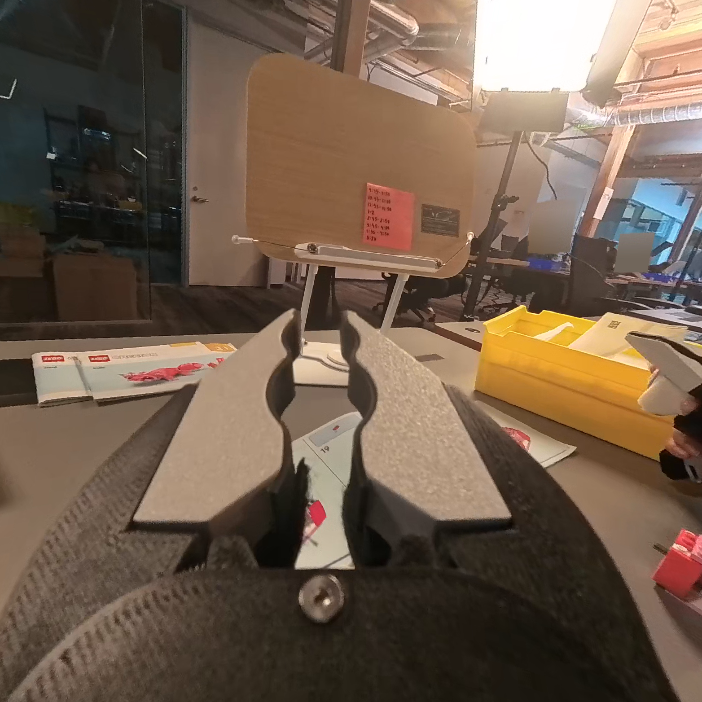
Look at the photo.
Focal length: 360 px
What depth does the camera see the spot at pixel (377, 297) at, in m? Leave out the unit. 4.55
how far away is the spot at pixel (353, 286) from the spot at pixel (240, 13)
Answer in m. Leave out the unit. 2.99
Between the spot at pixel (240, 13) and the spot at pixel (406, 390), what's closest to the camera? spot at pixel (406, 390)
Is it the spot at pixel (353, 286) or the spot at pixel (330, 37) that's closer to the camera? spot at pixel (330, 37)
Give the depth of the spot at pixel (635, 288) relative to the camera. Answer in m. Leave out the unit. 4.69
